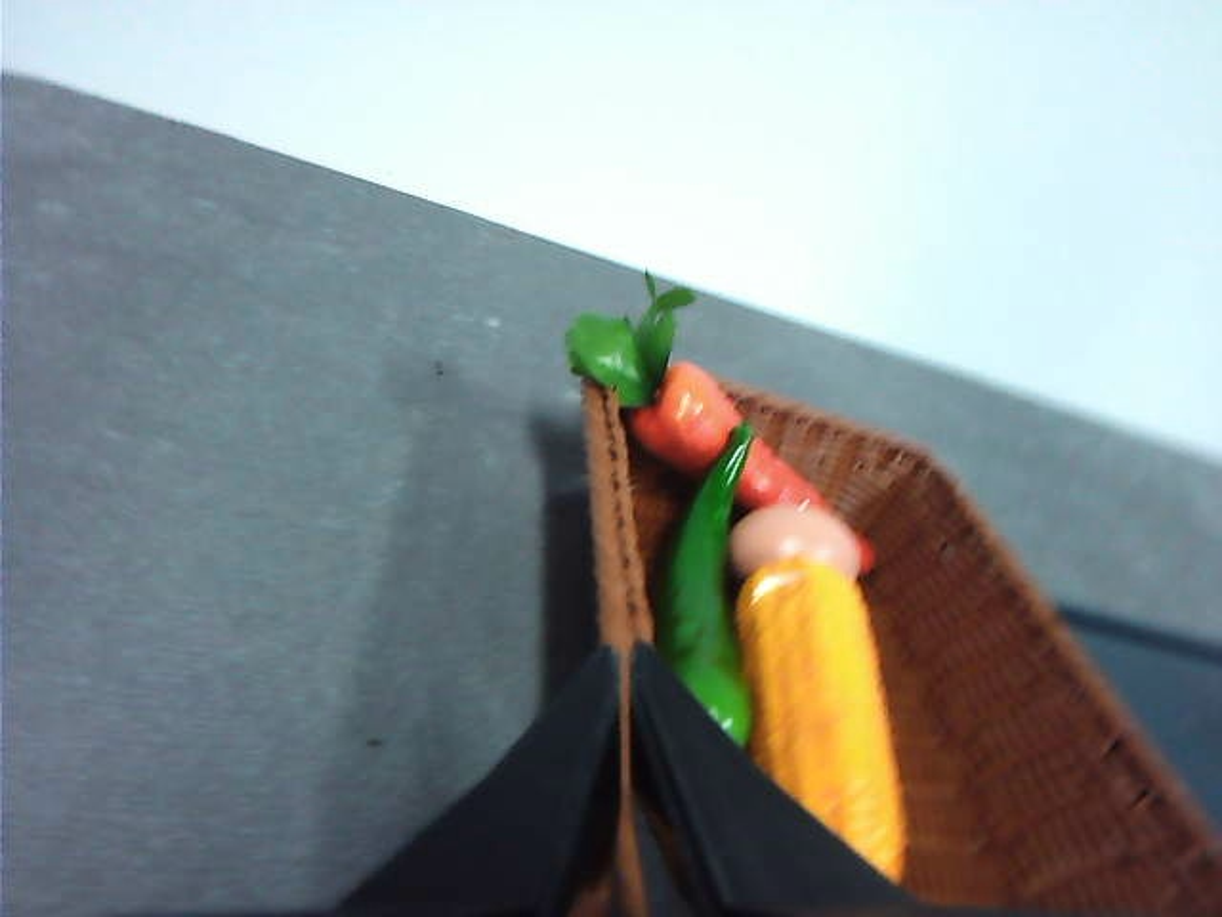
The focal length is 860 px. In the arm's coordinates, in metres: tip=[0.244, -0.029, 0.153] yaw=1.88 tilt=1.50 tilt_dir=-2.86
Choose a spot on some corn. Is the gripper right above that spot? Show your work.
Corn: pixel (825, 717)
Spot straight below the gripper: below the picture
Gap right in the picture ~ 0.093 m
Gap up in the picture ~ 0.108 m
Picture right, in the arm's axes = (cos(yaw), sin(yaw)) = (cos(1.88), sin(1.88)) = (-0.304, 0.953)
Picture up, in the arm's axes = (-sin(yaw), cos(yaw)) = (-0.953, -0.304)
Move = gap right * picture right + gap up * picture up = 0.093 * (-0.304, 0.953) + 0.108 * (-0.953, -0.304) = (-0.131, 0.056) m
New position = tip + move = (0.244, -0.029) + (-0.131, 0.056) = (0.113, 0.027) m
Length of the move = sqrt((-0.131)**2 + 0.056**2) = 0.142 m
Lined up (within 0.02 m)? 0.142 >= 0.02, so no
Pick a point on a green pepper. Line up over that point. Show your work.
Green pepper: pixel (705, 595)
Spot straight below the gripper: below the picture
Gap right in the picture ~ 0.060 m
Gap up in the picture ~ 0.162 m
Picture right, in the arm's axes = (cos(yaw), sin(yaw)) = (cos(1.88), sin(1.88)) = (-0.304, 0.953)
Picture up, in the arm's axes = (-sin(yaw), cos(yaw)) = (-0.953, -0.304)
Move = gap right * picture right + gap up * picture up = 0.060 * (-0.304, 0.953) + 0.162 * (-0.953, -0.304) = (-0.173, 0.008) m
New position = tip + move = (0.244, -0.029) + (-0.173, 0.008) = (0.071, -0.021) m
Length of the move = sqrt((-0.173)**2 + 0.008**2) = 0.173 m
Lined up before moving (within 0.02 m)? 0.173 >= 0.02, so no
